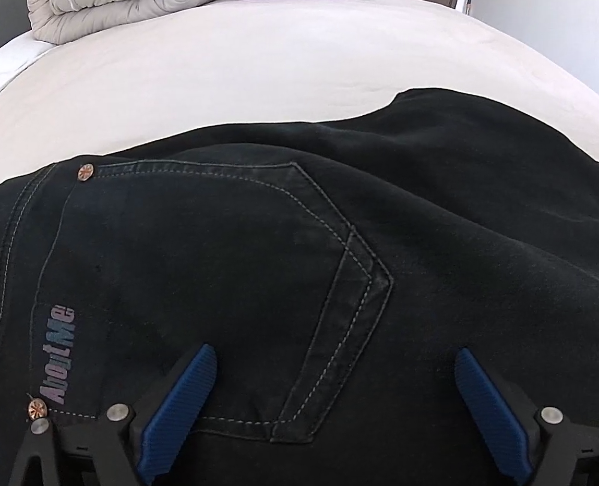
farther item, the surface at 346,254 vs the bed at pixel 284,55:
The bed at pixel 284,55
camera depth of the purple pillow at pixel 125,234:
Not found
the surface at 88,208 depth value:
14.2 cm
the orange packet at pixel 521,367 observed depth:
Can't see any orange packet
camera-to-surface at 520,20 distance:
154.2 cm
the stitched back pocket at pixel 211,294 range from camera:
12.0 cm
